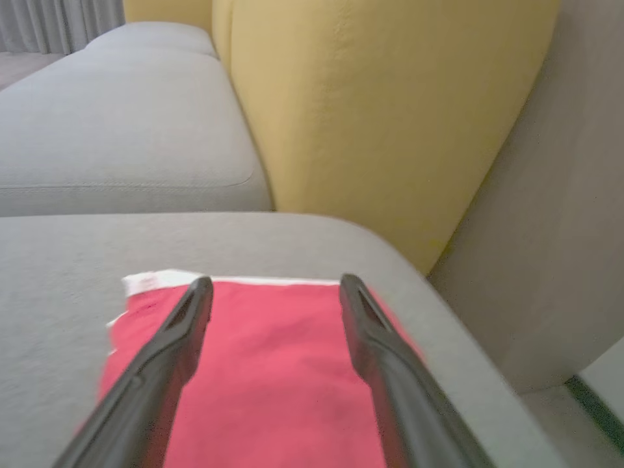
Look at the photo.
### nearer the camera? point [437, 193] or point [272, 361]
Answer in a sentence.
Point [272, 361] is closer to the camera.

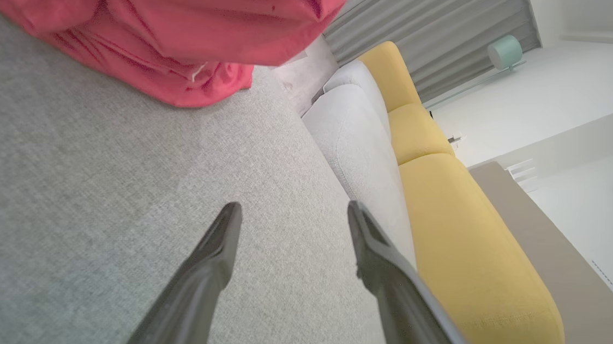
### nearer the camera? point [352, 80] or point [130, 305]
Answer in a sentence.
Point [130, 305] is closer to the camera.

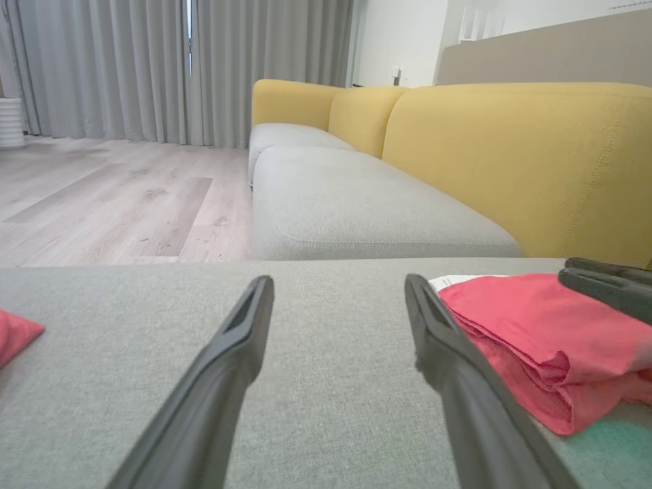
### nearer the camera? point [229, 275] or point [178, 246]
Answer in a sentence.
Point [229, 275] is closer to the camera.

